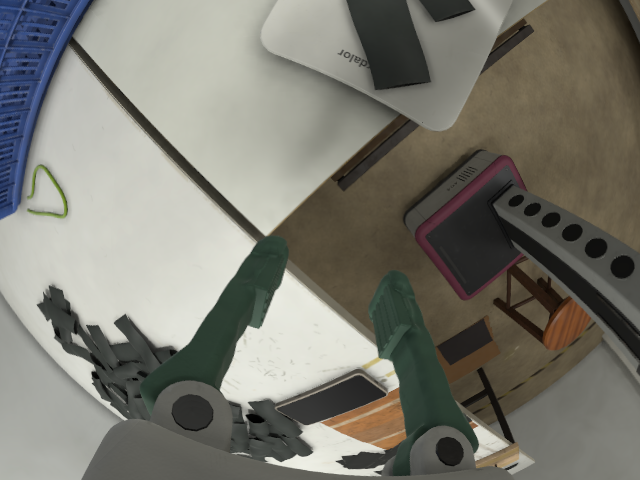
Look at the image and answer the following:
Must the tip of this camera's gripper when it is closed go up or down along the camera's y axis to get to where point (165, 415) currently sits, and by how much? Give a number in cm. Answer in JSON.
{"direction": "down", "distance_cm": 1.7}

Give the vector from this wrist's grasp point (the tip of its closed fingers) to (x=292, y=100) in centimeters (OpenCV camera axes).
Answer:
(-2.8, -13.4, 6.1)

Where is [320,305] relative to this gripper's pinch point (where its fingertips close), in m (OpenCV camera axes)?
(-0.005, 0.048, 0.139)

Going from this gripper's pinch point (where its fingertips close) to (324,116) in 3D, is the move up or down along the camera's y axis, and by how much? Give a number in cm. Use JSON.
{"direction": "up", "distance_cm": 12.0}

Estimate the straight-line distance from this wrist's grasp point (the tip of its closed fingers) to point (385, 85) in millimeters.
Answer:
139

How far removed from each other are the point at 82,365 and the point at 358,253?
102.7 centimetres

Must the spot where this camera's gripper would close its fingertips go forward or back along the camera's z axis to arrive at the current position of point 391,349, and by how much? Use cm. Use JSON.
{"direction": "back", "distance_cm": 3.1}

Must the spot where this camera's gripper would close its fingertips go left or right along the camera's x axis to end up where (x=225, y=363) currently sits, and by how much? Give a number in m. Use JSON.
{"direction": "left", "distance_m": 0.034}

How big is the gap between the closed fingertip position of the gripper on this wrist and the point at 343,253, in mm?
953

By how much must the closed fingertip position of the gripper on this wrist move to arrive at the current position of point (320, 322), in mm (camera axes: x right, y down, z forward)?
(-5, 70, 149)

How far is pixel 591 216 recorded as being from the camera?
36.04 inches

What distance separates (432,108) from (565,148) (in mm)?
1275

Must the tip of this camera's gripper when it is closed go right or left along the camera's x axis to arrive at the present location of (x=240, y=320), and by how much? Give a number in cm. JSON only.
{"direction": "left", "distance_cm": 3.2}

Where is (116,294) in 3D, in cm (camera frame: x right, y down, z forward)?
(-28.9, 7.7, 29.5)

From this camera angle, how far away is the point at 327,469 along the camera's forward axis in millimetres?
498

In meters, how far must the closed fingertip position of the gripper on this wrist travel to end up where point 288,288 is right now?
0.141

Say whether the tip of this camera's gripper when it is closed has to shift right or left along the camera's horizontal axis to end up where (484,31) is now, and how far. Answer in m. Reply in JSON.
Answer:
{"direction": "right", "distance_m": 0.130}

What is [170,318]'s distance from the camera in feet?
0.985

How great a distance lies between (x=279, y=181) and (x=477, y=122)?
0.969 meters

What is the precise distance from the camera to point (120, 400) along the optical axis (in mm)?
441
